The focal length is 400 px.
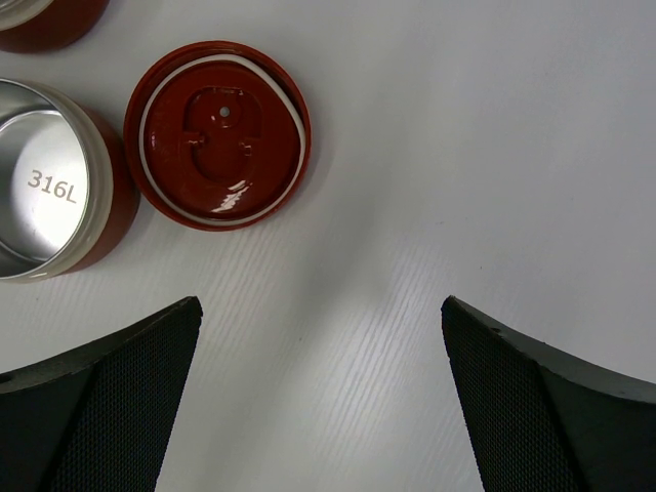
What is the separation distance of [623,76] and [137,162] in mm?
321

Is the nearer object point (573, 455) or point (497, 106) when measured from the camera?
point (573, 455)

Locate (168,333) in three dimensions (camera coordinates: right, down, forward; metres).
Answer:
(-0.047, 0.025, 0.119)

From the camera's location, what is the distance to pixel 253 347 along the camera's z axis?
0.274 m

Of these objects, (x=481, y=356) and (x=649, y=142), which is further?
(x=649, y=142)

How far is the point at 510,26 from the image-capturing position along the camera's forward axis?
0.261m

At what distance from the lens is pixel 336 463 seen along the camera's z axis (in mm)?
277

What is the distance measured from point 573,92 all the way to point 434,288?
0.159 m

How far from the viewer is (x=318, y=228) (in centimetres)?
26.9

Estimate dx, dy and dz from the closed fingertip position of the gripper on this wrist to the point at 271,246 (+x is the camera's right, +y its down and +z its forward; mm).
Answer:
(-34, -22, 121)

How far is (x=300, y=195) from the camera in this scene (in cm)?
26.8

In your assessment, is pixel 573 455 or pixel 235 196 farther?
pixel 235 196

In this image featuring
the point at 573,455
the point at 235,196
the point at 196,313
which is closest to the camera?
the point at 573,455

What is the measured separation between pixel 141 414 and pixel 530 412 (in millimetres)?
93

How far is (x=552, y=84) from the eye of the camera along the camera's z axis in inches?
10.34

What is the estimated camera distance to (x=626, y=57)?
0.858 ft

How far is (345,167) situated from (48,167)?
0.637 feet

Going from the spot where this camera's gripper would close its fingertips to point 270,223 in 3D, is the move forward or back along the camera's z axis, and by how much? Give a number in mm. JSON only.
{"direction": "forward", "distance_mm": 120}

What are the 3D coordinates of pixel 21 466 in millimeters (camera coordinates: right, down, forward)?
(-49, 35, 63)

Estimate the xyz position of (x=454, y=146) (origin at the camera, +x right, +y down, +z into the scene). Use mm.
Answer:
(84, -69, 265)

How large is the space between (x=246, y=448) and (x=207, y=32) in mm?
283

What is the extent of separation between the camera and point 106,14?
26.3 centimetres

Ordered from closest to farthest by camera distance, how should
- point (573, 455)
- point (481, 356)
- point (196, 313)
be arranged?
point (573, 455), point (481, 356), point (196, 313)

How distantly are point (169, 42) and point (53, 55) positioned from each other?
78mm

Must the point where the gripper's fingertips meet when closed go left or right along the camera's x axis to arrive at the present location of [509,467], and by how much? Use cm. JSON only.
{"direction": "right", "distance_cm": 4.7}

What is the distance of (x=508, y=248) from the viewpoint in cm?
26.8

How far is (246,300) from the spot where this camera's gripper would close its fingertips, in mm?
134
